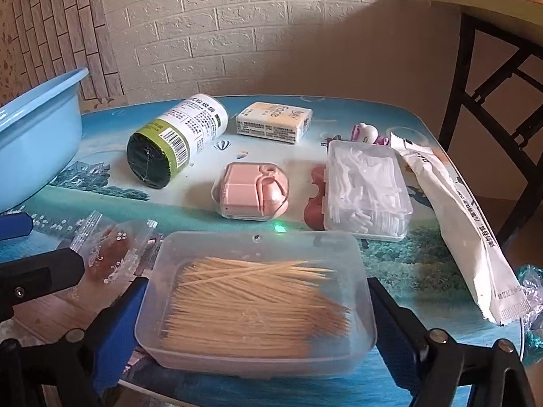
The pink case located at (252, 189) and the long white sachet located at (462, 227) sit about 13.2 cm from each other.
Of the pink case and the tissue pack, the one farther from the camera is the tissue pack.
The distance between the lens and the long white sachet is 12.7 cm.
